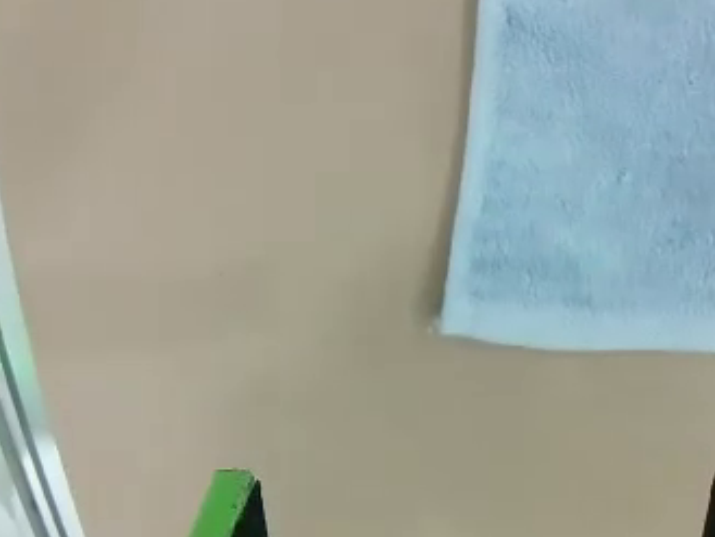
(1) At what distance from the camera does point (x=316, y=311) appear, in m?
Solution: About 0.275 m
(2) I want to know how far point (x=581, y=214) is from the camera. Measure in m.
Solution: About 0.252 m
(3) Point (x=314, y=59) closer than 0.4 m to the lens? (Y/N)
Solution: Y
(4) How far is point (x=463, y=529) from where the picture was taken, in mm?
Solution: About 322 mm
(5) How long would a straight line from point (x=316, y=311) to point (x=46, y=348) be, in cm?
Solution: About 10.9 cm
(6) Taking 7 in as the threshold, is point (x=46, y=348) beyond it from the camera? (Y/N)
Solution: Y
